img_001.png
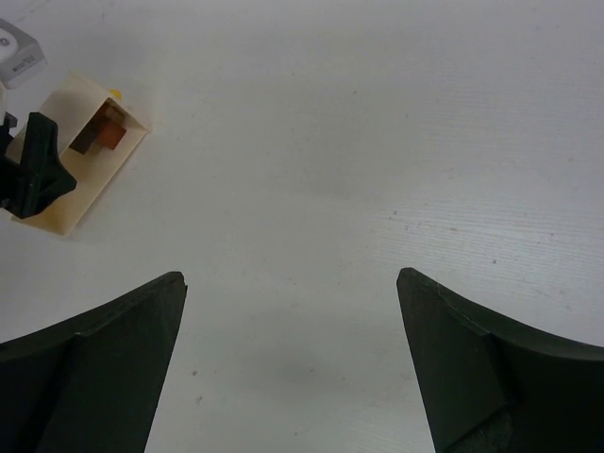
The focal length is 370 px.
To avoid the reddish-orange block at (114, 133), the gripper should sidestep right.
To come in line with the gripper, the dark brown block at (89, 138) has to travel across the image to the right.
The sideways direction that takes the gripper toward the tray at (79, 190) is left.
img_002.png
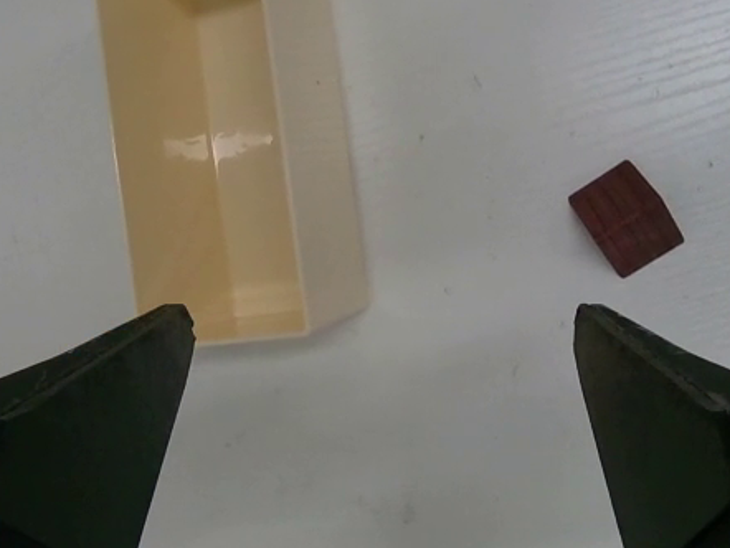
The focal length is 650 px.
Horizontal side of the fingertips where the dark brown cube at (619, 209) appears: right
